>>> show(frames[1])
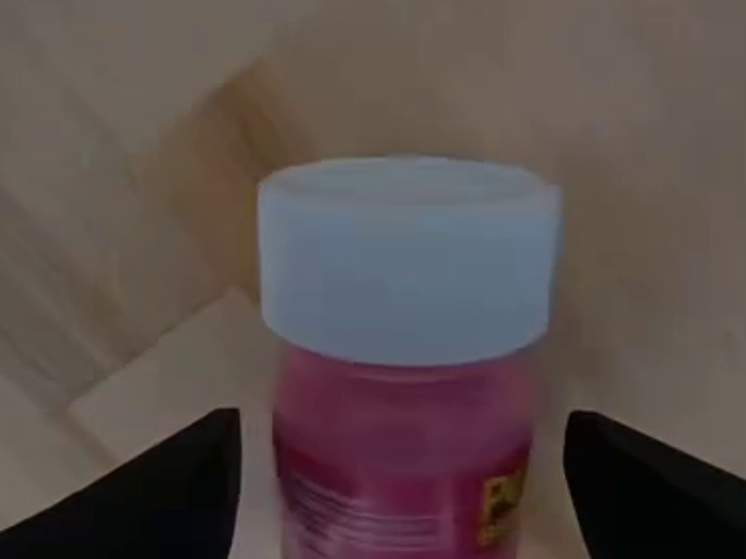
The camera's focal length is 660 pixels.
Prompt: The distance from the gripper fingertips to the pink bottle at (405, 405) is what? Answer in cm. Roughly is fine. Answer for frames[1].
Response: That's about 3 cm.

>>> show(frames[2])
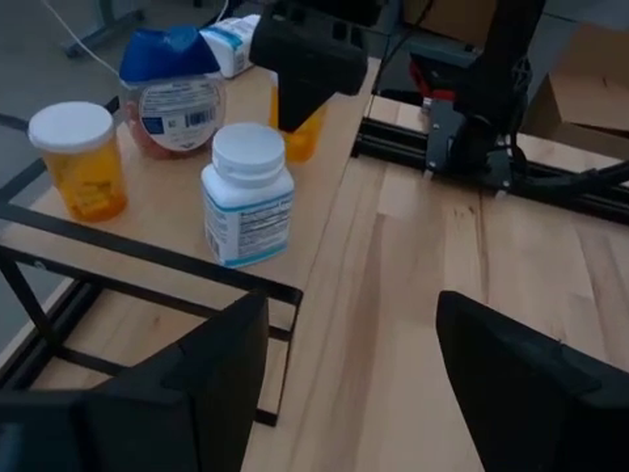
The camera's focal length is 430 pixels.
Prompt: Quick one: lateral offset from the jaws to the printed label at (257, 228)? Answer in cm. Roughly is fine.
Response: Maybe 5 cm to the left.

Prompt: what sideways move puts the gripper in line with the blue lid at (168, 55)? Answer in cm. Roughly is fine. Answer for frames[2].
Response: For the blue lid at (168, 55): 11 cm to the left.

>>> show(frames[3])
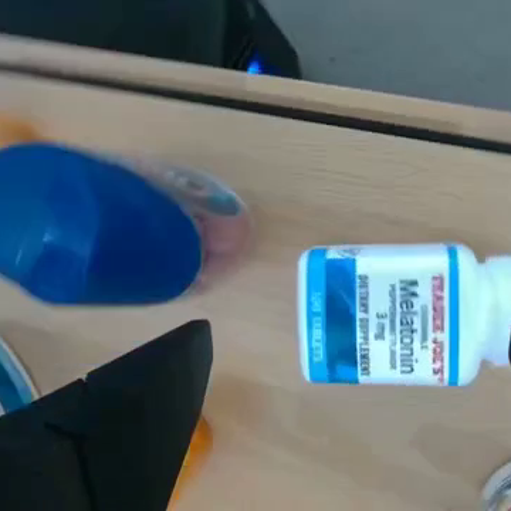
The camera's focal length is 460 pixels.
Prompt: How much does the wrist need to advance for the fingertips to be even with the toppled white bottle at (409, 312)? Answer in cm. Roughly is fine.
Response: 5 cm ahead.

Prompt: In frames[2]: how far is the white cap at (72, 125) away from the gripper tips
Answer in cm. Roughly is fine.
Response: 23 cm in a straight line.

